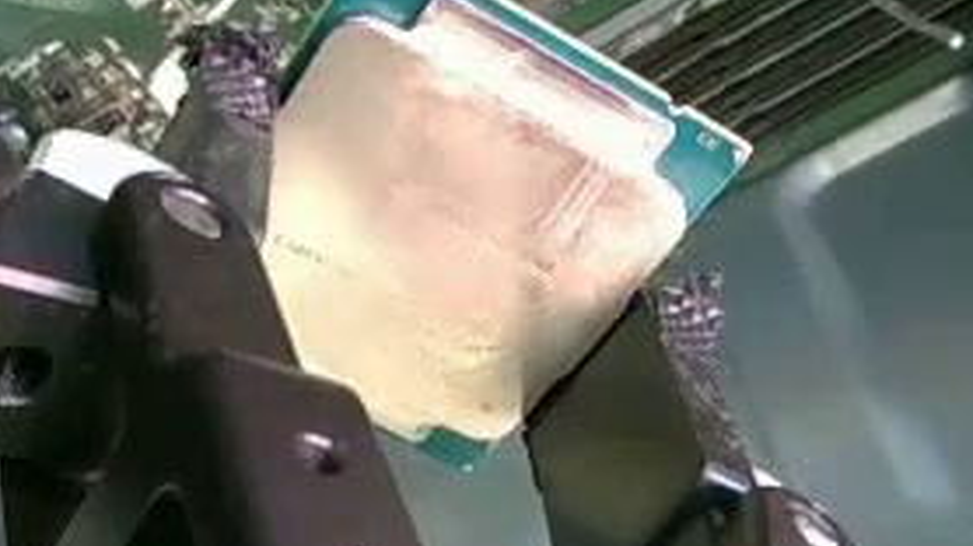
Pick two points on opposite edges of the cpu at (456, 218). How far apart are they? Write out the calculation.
Real size ≈ 4.2 cm
Endpoints: (276, 110), (615, 314)
Size in pixels = √((615 − 276)² + (314 − 110)²) = 396 px
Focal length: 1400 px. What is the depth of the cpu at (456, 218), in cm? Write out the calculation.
Distance from the camera = focal length × real size ÷ size in pixels = 1400 × 4.2 ÷ 396 = 14.8 cm
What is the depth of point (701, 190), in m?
0.145
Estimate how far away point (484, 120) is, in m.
0.135
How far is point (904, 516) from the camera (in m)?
0.245
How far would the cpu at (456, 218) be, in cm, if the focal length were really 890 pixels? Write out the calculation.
Distance from the camera = focal length × real size ÷ size in pixels = 890 × 4.2 ÷ 396 = 9.4 cm
